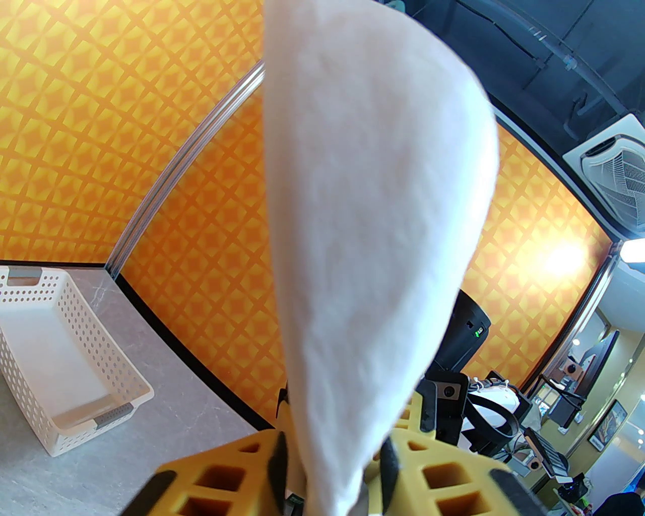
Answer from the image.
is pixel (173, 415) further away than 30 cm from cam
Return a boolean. true
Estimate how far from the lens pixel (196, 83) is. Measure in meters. 0.627 m
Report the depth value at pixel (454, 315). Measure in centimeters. 22.7 cm
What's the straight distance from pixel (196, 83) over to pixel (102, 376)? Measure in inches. 24.6 in
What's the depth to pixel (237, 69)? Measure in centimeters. 69.1 cm
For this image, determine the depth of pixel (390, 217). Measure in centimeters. 4.9 cm
